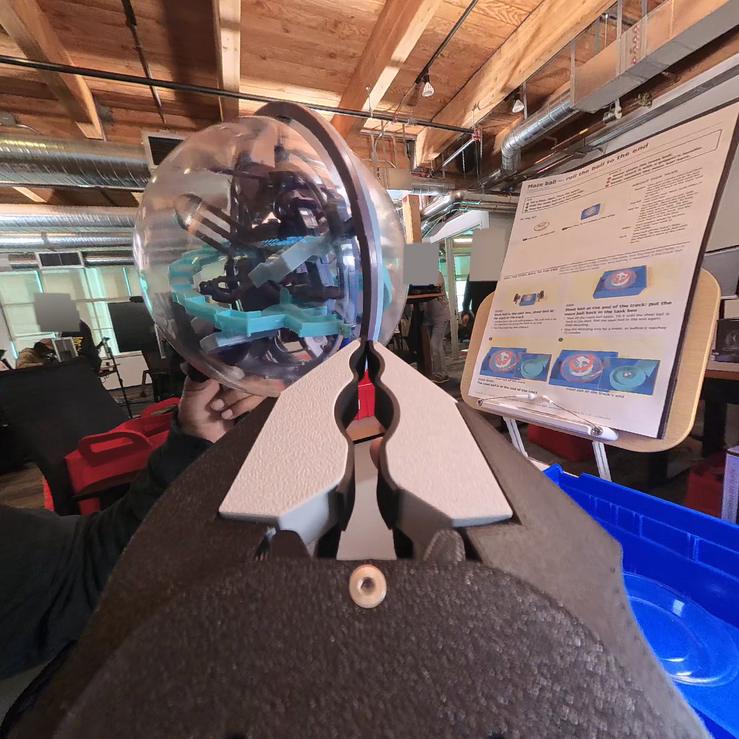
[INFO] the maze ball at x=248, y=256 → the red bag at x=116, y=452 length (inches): 43.8
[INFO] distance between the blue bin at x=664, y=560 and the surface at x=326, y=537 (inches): 15.6
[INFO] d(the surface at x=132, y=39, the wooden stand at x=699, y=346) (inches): 161.8
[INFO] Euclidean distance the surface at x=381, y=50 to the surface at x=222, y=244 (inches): 141.5
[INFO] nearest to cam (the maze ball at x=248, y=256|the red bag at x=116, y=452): maze ball
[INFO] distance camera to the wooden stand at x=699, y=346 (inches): 13.7
